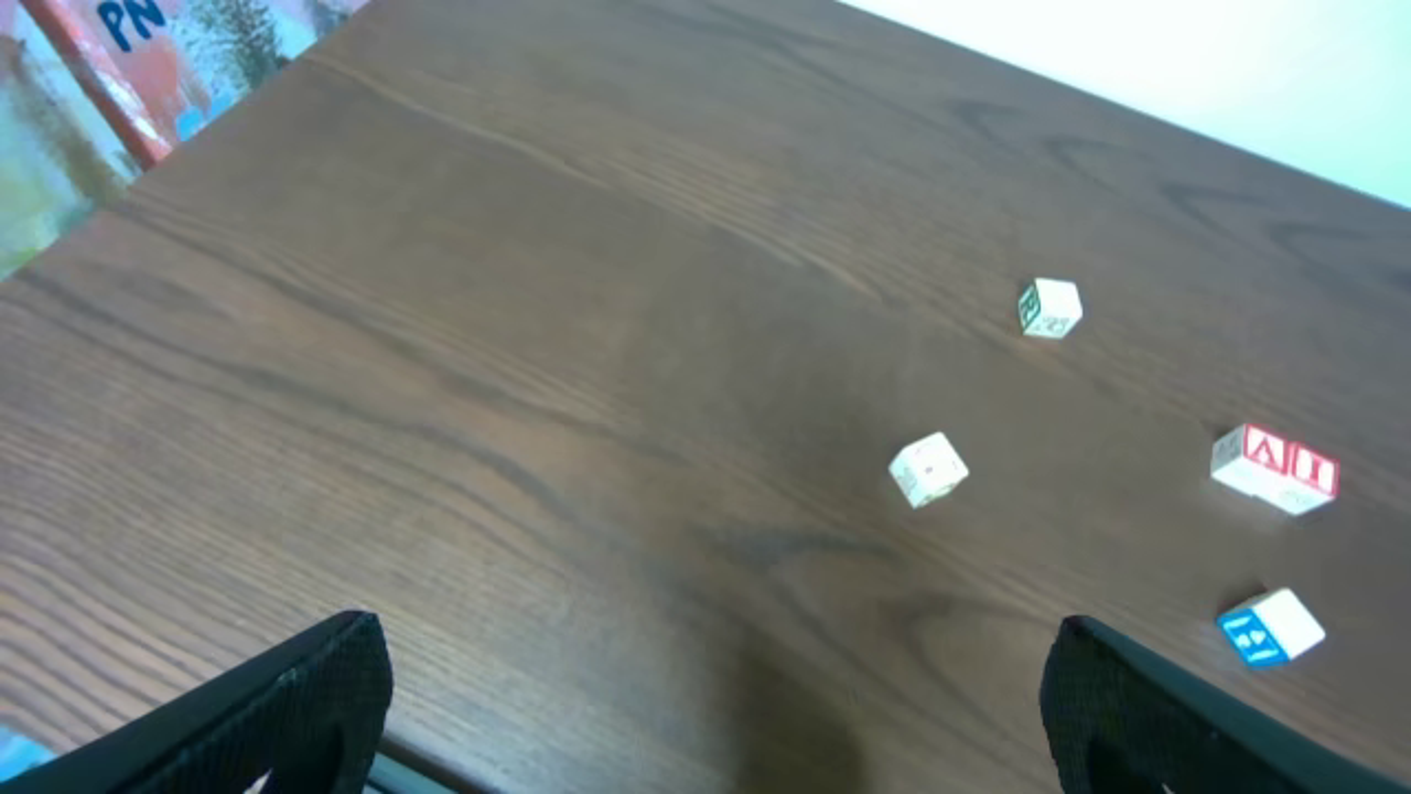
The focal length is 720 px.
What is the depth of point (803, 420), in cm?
46.4
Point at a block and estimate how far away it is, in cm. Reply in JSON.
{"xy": [1271, 627], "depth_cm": 39.6}
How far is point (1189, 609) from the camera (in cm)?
42.7
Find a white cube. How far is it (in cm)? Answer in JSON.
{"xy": [929, 470], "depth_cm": 42.5}
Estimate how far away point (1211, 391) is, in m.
0.514
